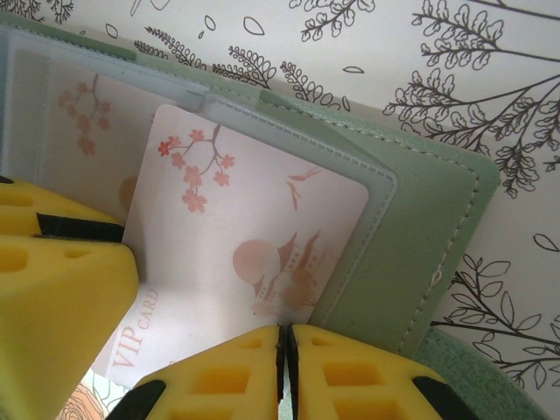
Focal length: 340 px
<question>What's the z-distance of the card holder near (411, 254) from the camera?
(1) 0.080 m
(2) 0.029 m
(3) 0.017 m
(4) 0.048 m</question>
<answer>1</answer>
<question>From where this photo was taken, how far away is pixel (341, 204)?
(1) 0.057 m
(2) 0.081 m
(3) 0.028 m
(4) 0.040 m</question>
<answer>2</answer>
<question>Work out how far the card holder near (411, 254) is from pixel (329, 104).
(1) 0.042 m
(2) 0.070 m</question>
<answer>1</answer>
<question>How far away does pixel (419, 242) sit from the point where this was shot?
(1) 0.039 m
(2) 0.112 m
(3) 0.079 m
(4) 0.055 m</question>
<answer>3</answer>
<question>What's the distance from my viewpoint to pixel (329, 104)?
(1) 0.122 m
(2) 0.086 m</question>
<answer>2</answer>
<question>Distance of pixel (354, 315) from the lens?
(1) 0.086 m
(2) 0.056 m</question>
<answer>1</answer>
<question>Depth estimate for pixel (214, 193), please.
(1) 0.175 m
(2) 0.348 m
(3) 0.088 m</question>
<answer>3</answer>
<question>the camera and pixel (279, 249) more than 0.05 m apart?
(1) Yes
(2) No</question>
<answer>1</answer>
